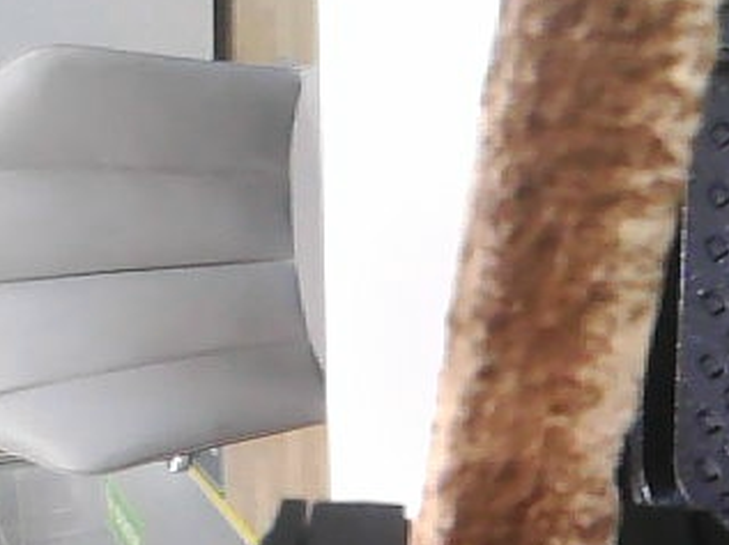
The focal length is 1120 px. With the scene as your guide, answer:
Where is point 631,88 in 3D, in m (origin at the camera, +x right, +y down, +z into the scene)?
(0.018, -0.013, 0.077)

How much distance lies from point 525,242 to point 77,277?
139.0 cm

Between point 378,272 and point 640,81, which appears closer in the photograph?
point 640,81

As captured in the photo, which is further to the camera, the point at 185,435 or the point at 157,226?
the point at 157,226

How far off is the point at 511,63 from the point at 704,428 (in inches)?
7.44

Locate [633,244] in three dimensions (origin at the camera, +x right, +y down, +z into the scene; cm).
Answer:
(1.9, -0.2, 7.9)

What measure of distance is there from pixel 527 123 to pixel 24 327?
1377mm

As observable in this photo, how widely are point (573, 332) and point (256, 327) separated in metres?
1.38

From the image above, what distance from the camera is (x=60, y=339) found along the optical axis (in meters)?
1.39

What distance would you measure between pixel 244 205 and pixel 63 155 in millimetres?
224

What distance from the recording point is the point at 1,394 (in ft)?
4.46

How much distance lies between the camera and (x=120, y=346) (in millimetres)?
1397

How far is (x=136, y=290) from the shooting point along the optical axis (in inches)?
56.22

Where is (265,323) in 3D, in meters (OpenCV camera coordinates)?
(-0.124, 0.065, 1.454)

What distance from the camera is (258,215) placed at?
147.7 cm

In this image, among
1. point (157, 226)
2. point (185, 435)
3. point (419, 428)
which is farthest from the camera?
point (157, 226)

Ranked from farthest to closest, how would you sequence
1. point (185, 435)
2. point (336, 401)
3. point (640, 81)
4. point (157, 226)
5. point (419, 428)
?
point (157, 226) → point (185, 435) → point (336, 401) → point (419, 428) → point (640, 81)

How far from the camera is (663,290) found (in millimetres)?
259

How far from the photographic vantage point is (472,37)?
0.43 m

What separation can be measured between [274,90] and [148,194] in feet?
0.65

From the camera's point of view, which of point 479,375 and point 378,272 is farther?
point 378,272

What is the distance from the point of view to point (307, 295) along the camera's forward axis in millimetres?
1477

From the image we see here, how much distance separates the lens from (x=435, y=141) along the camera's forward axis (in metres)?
0.46
